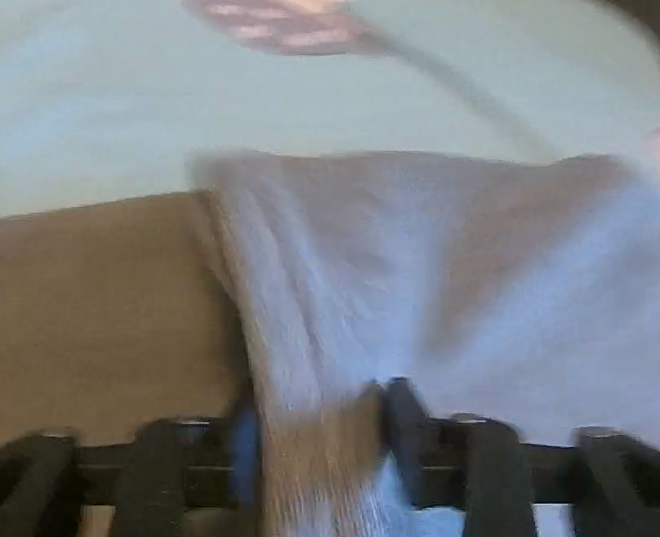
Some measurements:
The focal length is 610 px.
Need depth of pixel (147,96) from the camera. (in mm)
320 millimeters.
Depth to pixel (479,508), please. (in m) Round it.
0.08 meters.
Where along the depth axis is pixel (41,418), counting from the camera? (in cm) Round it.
19 centimeters.
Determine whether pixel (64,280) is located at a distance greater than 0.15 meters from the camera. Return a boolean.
True
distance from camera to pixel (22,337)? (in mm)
195 millimeters.
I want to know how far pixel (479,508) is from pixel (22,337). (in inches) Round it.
7 inches.
